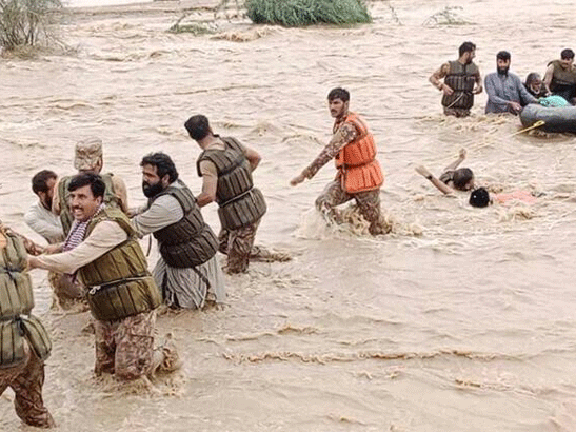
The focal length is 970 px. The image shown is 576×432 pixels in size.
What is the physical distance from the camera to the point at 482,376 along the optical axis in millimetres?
5989

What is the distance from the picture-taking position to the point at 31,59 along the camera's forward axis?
1882 centimetres

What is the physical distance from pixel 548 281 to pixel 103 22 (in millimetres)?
19785

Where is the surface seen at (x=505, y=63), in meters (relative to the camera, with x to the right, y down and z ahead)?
(2.78, -1.94, 12.47)

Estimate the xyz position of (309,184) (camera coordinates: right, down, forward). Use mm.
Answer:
(235, -347, 10841)

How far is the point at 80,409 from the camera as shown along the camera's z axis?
5.63 meters

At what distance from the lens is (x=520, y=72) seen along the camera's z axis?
17.4m

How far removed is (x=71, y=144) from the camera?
1289cm

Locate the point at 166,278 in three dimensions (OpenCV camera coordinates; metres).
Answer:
(-0.86, 0.44, 6.84)

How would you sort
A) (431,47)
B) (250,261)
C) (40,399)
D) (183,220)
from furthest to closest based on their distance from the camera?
(431,47) → (250,261) → (183,220) → (40,399)

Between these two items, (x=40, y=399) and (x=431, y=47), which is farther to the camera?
(x=431, y=47)

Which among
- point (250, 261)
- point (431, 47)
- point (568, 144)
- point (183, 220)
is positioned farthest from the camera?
point (431, 47)

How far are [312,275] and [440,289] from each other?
105cm

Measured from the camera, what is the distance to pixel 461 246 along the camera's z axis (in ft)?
28.1

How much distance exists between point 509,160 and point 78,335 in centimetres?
644

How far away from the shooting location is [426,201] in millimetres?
9947

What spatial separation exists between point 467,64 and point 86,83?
7403 millimetres

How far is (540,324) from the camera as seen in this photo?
6733 millimetres

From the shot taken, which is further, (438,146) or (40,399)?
(438,146)

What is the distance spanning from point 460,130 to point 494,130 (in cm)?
52

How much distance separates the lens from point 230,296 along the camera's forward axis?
733 centimetres

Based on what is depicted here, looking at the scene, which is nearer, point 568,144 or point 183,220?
point 183,220

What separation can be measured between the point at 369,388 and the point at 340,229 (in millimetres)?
2944
